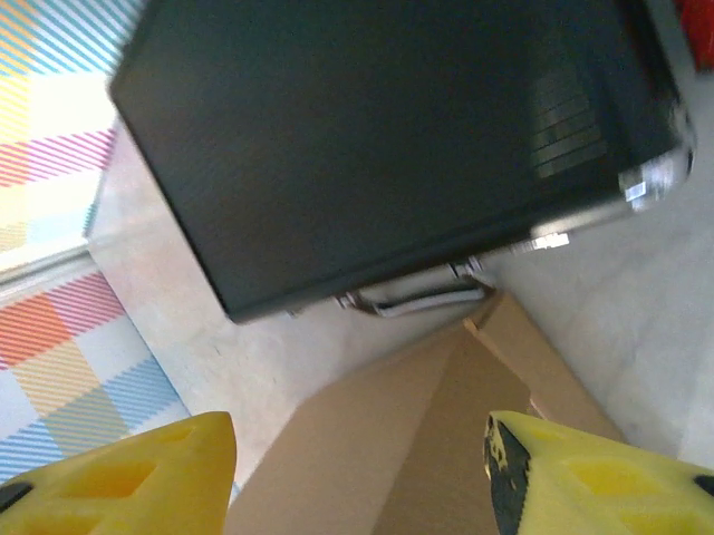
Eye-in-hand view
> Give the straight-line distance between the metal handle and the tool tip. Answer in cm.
17.6 cm
